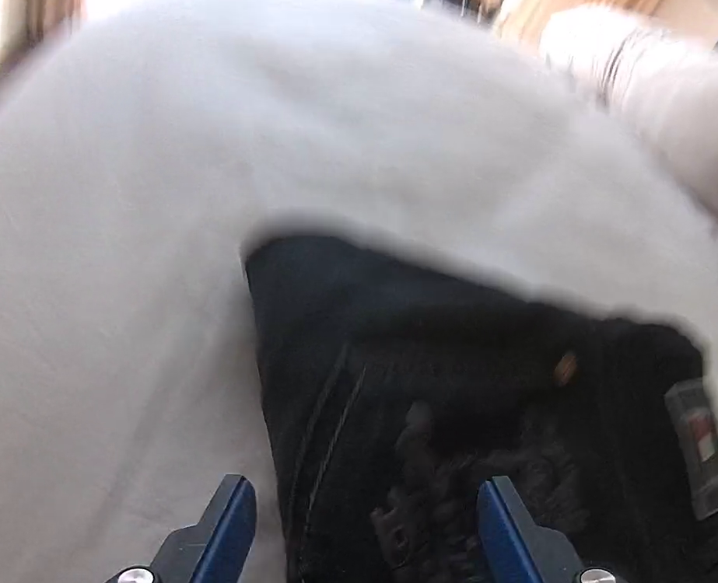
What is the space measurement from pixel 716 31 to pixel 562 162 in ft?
6.940

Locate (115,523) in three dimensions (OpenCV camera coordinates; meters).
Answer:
(-0.088, 0.079, 0.140)

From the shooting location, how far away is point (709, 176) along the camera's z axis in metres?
0.817

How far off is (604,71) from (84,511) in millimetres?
1381

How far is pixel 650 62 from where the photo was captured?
0.988m

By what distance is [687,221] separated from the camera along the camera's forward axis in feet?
2.262

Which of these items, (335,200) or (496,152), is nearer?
(335,200)

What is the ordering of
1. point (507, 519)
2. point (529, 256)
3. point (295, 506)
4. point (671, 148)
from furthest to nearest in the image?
1. point (671, 148)
2. point (529, 256)
3. point (295, 506)
4. point (507, 519)

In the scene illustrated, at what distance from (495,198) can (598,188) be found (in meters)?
0.246

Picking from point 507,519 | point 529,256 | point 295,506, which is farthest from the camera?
point 529,256

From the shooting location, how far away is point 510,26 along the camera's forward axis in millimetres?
2060

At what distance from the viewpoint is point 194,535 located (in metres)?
0.082

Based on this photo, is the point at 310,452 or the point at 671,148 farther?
the point at 671,148

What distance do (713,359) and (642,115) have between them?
0.807 m

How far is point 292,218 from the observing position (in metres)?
0.294

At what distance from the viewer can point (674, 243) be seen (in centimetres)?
56.6

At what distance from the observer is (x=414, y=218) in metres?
0.339

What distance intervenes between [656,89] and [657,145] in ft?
0.653

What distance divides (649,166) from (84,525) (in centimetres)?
103.0

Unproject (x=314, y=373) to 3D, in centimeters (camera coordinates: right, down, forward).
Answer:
(-1.6, 2.9, 17.1)

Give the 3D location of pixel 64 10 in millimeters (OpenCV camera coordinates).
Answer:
(-1149, -1170, 1393)

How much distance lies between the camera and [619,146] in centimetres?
81.2

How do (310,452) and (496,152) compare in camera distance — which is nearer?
(310,452)
